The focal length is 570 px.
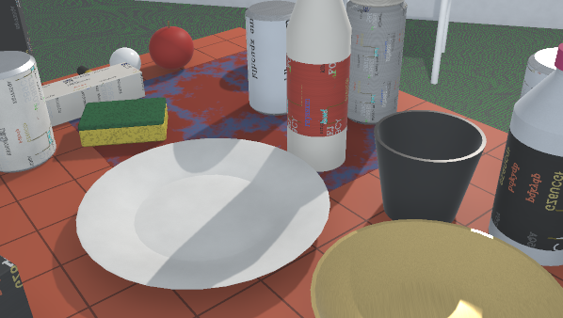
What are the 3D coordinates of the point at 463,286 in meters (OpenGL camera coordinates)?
(0.132, -0.093, -0.429)

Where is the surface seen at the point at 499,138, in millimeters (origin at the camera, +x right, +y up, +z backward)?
(232, 22, -625)

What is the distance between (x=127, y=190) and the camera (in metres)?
0.529

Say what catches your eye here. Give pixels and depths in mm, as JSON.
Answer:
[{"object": "cup", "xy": [426, 178], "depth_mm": 455}, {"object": "can", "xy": [267, 55], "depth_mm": 636}, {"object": "bottle", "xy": [318, 55], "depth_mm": 508}]

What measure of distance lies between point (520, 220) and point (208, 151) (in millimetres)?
294

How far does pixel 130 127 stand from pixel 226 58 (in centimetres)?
26.4

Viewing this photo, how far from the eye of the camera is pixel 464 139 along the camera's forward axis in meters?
0.501

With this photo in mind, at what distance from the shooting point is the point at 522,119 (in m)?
0.420

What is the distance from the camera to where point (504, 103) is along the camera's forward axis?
231.4cm

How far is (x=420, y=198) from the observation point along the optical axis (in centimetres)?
47.1

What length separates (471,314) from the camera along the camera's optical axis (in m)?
0.409

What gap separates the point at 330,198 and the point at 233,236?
106 millimetres

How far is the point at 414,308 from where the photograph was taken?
1.357ft

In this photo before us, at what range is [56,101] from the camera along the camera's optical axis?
2.142 feet

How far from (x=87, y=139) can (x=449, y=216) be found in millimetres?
383
